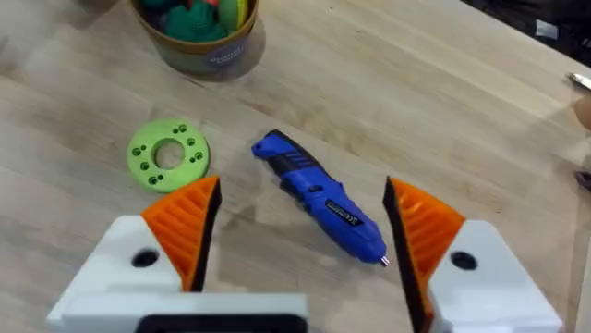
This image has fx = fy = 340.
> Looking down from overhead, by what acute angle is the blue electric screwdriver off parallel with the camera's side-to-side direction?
Approx. 45°
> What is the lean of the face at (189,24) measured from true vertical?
Approx. 53°
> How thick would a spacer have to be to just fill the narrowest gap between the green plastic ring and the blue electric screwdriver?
Approx. 5.1 cm
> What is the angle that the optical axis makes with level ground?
Approx. 77°
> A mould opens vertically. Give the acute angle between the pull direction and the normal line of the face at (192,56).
Approx. 87°
